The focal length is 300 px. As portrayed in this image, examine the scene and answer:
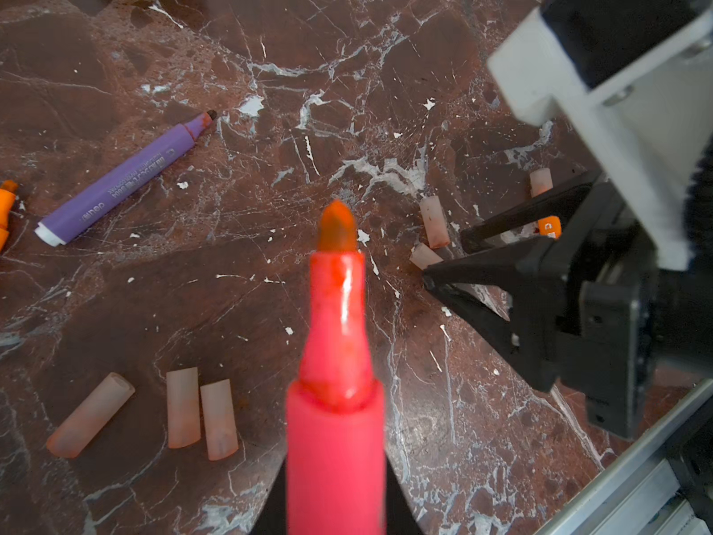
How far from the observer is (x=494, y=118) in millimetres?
301

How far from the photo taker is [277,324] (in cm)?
19.1

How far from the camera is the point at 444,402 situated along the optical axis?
214 millimetres

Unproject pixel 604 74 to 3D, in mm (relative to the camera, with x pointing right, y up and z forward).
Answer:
(73, 54, 94)

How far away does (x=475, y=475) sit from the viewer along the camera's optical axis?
20.8 cm

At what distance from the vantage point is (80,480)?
142 mm

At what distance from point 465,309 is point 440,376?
0.068 metres

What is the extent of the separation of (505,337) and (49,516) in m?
0.238

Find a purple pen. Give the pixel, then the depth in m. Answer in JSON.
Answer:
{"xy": [119, 181], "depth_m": 0.169}

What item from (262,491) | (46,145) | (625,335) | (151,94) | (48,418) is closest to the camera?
(262,491)

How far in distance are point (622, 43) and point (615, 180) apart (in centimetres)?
3.6

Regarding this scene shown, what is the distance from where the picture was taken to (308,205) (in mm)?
218

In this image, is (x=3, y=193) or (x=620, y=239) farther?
(x=3, y=193)

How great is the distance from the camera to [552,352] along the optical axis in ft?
0.409

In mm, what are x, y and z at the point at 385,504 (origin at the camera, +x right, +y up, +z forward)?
(7, -52, 72)

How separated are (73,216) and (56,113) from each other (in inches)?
2.99

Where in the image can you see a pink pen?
[337,370]

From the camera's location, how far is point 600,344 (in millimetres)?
105

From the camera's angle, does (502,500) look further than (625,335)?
Yes
